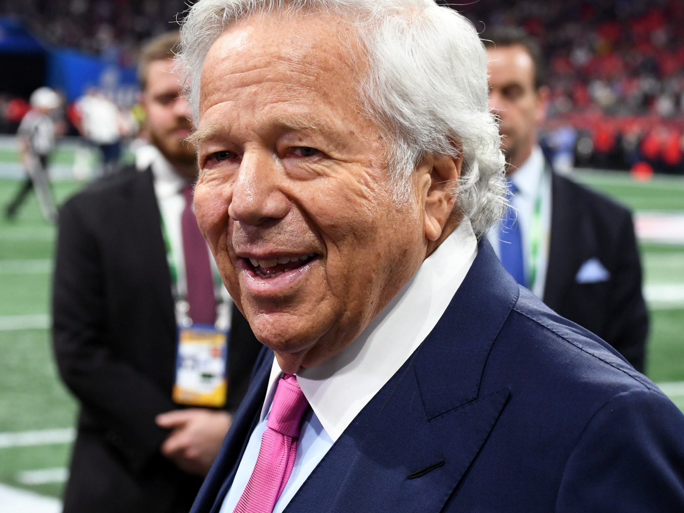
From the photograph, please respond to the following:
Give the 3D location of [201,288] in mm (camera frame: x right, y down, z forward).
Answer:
(-436, 100, 3089)

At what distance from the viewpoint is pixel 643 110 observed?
39.7 meters

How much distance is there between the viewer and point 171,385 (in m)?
3.11

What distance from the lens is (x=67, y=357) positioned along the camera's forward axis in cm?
310

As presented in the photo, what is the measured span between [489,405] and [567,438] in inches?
5.7

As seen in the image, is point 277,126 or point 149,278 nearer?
point 277,126

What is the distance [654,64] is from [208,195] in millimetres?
43270

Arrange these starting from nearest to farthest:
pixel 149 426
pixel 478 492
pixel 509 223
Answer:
pixel 478 492, pixel 149 426, pixel 509 223

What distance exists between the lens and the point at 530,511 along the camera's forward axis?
50.5 inches

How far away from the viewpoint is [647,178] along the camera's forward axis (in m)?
35.4

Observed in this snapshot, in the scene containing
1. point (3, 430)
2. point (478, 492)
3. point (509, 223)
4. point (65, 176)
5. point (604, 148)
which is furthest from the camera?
point (604, 148)

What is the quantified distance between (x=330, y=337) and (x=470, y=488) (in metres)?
0.34

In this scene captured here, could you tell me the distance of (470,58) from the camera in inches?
62.3

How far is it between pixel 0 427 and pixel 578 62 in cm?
4260

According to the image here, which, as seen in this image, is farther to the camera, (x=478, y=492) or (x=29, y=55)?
(x=29, y=55)

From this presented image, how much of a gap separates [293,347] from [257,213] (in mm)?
214

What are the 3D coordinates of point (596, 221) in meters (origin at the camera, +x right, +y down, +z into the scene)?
(0.86, -0.12, 3.39)

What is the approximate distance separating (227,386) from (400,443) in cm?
166

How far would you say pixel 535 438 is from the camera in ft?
4.28

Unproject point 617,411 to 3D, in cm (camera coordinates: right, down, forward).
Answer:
(34, 19, 123)

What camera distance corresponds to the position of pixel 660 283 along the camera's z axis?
11.8 meters

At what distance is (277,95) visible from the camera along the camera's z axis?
1.48 m

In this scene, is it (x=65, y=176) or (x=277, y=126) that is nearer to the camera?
(x=277, y=126)
